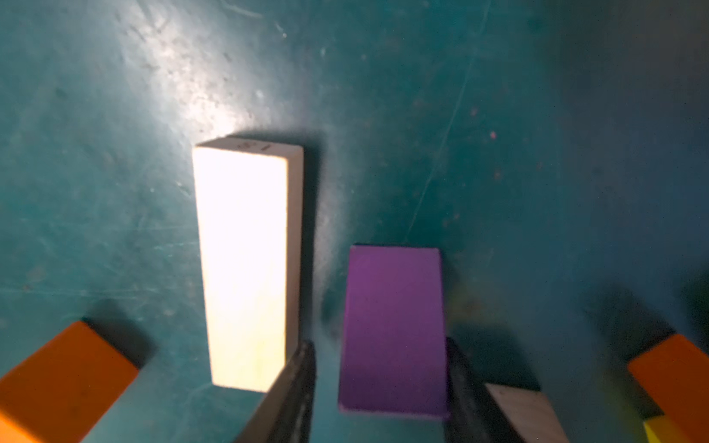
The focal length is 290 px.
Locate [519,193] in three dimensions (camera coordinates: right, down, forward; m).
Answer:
(0.049, -0.008, 0.082)

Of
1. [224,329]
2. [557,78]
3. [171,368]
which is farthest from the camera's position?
[171,368]

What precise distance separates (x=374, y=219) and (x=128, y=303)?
9.5 centimetres

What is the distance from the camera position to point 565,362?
0.335 feet

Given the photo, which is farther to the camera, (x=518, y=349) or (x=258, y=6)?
(x=518, y=349)

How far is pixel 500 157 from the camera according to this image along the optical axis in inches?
3.10

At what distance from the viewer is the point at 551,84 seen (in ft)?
0.231

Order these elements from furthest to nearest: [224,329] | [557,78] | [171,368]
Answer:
1. [171,368]
2. [224,329]
3. [557,78]

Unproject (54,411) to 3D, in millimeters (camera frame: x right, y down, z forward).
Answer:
(-91, 54, 100)

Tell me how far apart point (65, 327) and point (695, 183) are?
0.705 feet

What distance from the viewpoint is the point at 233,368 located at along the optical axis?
3.89 inches

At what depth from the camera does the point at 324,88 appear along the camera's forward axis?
0.077 m

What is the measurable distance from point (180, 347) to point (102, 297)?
0.032 meters

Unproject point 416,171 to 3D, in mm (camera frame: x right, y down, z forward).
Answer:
(18, -14, 83)

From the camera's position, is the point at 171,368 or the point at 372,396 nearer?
the point at 372,396

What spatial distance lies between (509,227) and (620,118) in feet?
0.129

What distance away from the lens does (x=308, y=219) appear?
0.091 m

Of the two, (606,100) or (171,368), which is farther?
(171,368)

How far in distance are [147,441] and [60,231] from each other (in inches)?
3.64

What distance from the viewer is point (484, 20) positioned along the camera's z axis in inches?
2.64

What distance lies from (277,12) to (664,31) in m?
0.097

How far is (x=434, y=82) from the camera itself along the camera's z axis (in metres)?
0.074

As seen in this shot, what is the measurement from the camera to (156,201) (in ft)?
0.314
